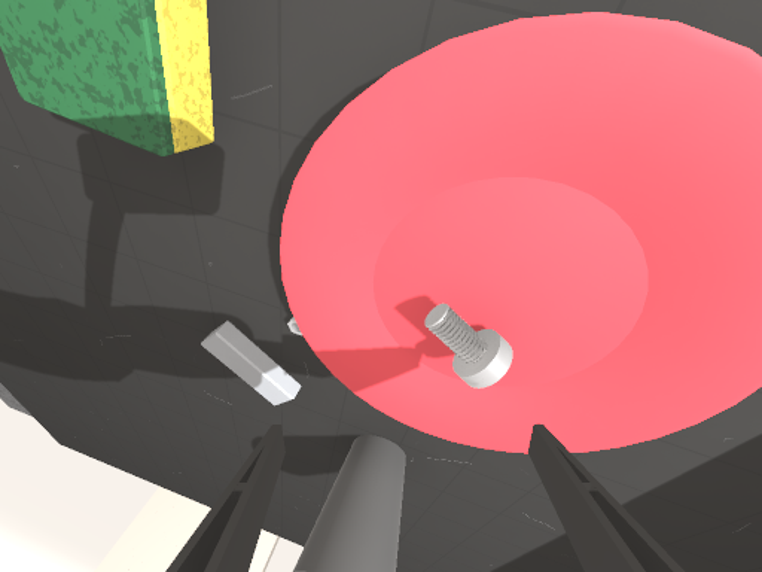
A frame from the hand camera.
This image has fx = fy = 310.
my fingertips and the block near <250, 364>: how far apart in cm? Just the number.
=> 15.3
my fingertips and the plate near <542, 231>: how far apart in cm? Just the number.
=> 10.4
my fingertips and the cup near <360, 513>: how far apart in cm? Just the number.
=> 14.0
